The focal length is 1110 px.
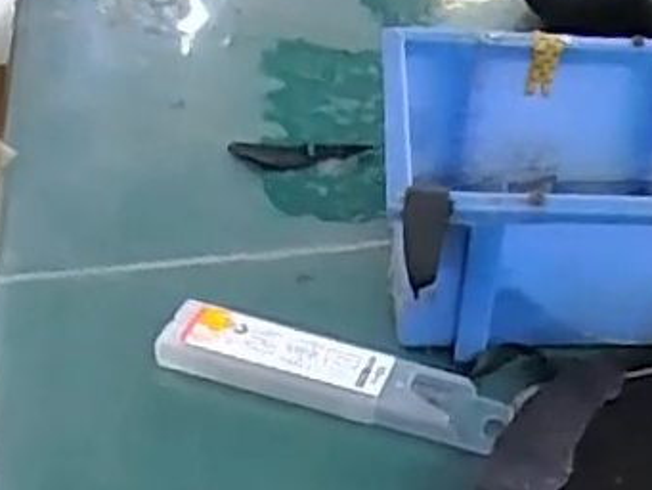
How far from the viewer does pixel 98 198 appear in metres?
0.492

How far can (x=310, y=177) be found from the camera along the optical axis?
508 mm

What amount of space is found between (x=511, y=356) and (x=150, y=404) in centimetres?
12.8

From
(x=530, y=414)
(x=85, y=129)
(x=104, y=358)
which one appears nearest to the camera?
(x=530, y=414)

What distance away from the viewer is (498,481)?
1.161 feet

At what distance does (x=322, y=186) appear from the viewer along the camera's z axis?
50.4 cm

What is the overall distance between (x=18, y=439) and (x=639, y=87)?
27.0cm

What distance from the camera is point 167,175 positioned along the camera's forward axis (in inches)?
20.02

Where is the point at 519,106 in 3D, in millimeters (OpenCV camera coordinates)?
(83, -60, 473)

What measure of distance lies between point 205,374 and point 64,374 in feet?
0.160

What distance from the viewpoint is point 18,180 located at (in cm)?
50.5

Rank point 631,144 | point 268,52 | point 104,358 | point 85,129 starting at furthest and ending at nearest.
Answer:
point 268,52 > point 85,129 > point 631,144 > point 104,358

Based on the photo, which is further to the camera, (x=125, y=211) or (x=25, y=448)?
(x=125, y=211)

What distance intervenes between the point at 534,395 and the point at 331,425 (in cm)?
7.1

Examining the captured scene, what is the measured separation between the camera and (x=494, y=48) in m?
0.453

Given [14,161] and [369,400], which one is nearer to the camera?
[369,400]

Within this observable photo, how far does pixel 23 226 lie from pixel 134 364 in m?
0.084

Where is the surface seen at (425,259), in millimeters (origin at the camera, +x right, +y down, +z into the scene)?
(33, 5, 367)

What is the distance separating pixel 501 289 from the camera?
404 millimetres

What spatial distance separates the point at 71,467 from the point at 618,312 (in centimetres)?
19.4

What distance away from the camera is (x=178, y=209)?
488 mm

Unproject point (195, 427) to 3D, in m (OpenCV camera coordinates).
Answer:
(-0.042, 0.062, 0.407)

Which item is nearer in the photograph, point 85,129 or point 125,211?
point 125,211
